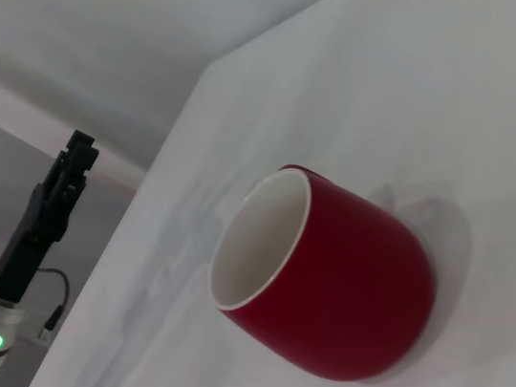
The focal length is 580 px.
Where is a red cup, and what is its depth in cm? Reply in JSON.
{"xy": [325, 278], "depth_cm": 26.1}
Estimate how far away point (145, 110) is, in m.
1.199
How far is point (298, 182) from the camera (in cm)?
29.4
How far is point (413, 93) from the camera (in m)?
0.401
